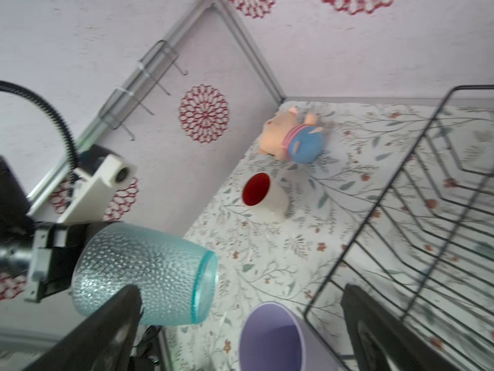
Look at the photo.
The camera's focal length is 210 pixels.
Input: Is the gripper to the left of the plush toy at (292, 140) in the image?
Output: Yes.
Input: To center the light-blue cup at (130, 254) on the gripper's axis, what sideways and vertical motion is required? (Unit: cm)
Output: Left: 8.6 cm, down: 3.8 cm.
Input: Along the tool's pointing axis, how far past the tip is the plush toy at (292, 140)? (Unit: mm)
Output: ~404 mm.
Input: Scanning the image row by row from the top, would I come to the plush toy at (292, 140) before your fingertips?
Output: Yes.
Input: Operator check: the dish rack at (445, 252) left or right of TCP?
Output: Right.
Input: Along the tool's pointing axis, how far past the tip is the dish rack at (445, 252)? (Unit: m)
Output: ~0.144 m.
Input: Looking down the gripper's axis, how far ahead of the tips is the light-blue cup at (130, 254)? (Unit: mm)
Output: ~61 mm.
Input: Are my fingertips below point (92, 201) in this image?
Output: Yes.
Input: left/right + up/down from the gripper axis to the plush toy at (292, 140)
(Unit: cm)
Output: Right: 11.9 cm, down: 6.1 cm.
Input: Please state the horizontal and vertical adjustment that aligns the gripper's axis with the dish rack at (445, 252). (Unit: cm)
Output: Right: 27.2 cm, down: 12.2 cm.
